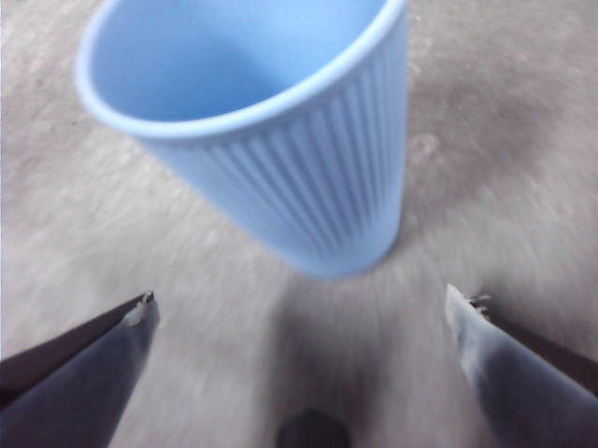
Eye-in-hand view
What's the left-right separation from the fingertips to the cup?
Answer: Left: 0.6 centimetres
